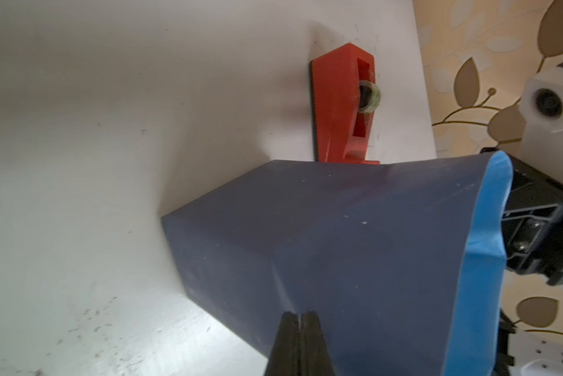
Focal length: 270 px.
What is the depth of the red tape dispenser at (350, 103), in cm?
33.5
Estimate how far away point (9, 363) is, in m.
0.16
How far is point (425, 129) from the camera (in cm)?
65.0
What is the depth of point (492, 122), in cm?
66.0
